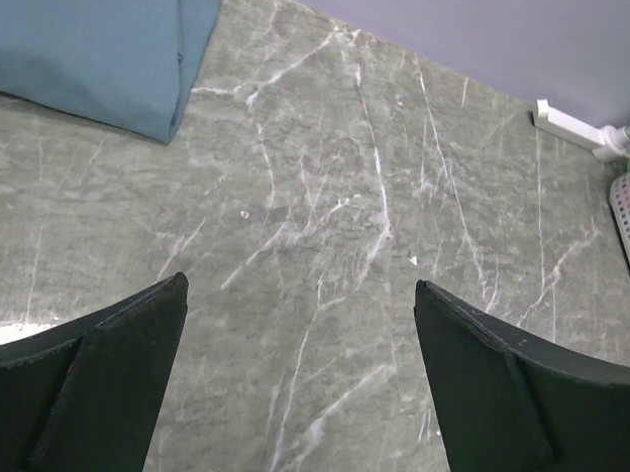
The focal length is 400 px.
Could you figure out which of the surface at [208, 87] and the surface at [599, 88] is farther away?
surface at [599, 88]
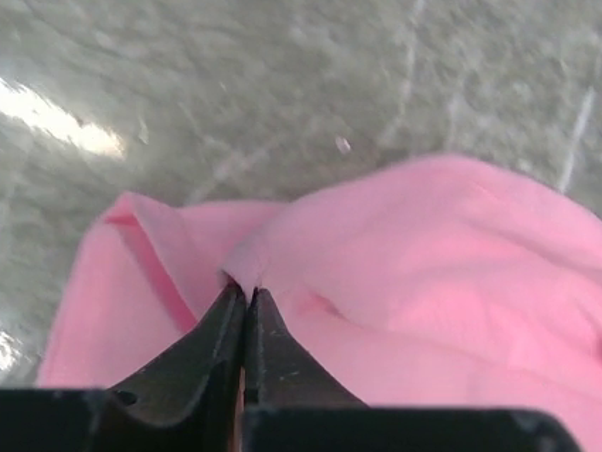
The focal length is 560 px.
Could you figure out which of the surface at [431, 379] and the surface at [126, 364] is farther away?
surface at [431, 379]
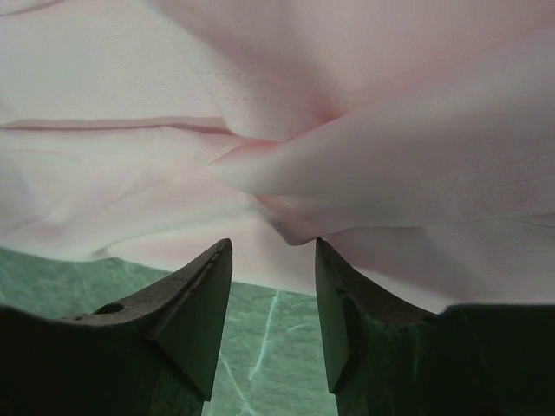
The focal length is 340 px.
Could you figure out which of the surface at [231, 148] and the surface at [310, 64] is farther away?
surface at [231, 148]
